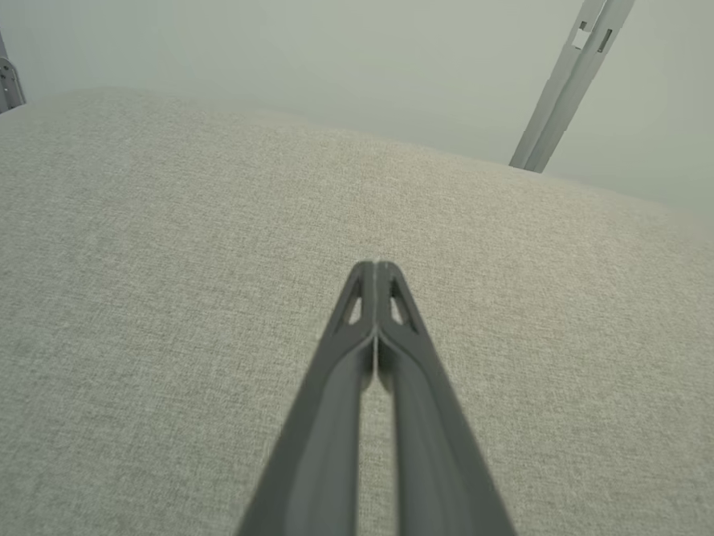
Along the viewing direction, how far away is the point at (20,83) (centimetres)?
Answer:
71.7
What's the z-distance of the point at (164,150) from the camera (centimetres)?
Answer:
30.9
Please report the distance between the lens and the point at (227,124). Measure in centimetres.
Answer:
37.0
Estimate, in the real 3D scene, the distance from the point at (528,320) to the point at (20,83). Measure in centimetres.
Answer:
97.8
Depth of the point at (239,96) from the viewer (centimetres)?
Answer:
69.2
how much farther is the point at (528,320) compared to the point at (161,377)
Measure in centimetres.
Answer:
6.3
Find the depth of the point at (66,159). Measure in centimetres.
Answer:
28.2
